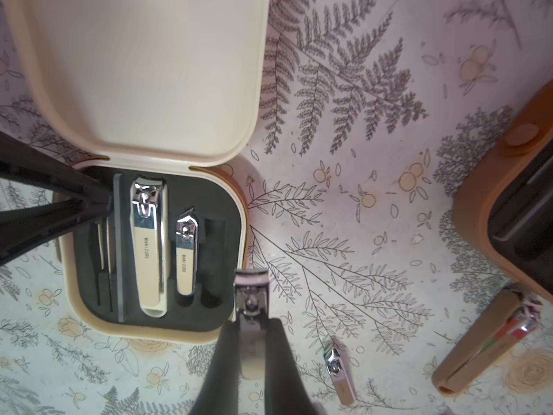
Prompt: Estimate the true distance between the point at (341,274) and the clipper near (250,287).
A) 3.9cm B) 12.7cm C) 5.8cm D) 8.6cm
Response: D)

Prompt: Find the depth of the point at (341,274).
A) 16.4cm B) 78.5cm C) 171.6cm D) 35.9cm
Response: A)

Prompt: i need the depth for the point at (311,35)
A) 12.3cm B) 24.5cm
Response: A)

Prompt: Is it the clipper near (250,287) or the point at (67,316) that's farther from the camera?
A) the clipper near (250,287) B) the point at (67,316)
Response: B)

